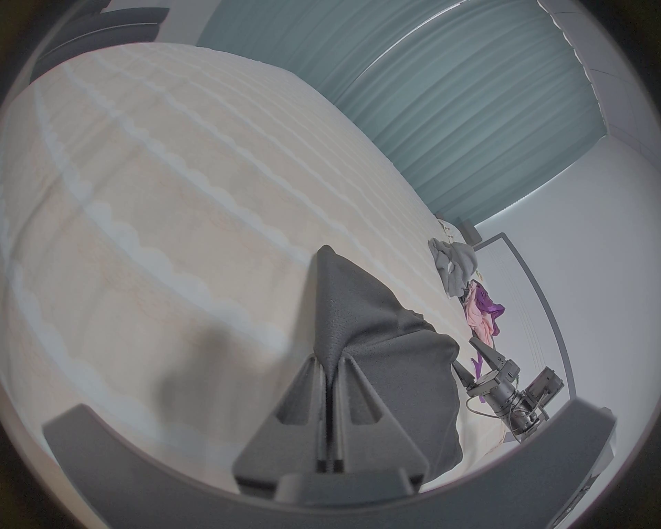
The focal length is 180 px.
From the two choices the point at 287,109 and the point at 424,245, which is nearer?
the point at 287,109

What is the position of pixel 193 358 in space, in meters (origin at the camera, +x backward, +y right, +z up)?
(-0.075, -0.073, -0.050)

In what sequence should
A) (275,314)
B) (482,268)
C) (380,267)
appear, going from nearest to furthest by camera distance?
(275,314), (380,267), (482,268)

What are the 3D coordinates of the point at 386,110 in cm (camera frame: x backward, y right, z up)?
(-104.4, 42.6, 115.5)

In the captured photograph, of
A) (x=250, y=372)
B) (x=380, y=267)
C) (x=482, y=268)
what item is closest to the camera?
(x=250, y=372)

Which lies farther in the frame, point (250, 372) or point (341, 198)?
point (341, 198)

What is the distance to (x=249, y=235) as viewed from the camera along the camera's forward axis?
0.13 meters

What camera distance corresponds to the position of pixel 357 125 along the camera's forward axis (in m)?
1.17

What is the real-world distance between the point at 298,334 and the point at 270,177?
165 millimetres

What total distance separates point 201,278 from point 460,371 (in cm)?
43.1

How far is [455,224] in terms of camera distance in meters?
1.60

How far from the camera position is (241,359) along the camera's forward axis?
0.09 metres

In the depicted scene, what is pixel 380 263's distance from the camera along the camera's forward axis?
0.25m

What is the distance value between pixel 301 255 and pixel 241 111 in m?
0.26

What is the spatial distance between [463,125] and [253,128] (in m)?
1.61

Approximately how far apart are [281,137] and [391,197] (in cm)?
36.5

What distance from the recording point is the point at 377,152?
86.9 centimetres

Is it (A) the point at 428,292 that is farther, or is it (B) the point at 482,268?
(B) the point at 482,268

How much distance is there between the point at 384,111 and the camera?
1050 mm

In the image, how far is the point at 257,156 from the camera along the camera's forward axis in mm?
183

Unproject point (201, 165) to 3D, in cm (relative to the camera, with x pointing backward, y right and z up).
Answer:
(-12.7, -11.6, 9.0)

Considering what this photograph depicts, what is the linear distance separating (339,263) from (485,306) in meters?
0.70

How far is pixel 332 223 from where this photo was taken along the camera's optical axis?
0.22 meters
